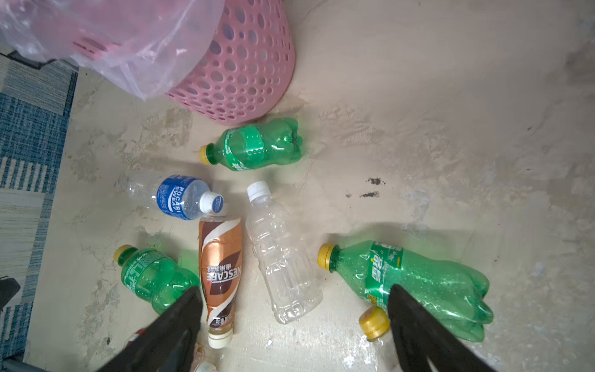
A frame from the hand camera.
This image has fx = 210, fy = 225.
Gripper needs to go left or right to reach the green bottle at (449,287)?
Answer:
Right
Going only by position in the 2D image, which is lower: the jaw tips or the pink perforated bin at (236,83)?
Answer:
The jaw tips
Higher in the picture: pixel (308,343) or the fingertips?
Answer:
The fingertips
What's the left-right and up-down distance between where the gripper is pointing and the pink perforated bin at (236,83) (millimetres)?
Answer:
Left 68 millimetres; up 75 millimetres
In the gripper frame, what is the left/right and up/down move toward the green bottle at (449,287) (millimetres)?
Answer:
Right 137 millimetres; down 70 millimetres
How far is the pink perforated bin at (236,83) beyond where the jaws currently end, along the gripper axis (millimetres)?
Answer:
222 millimetres
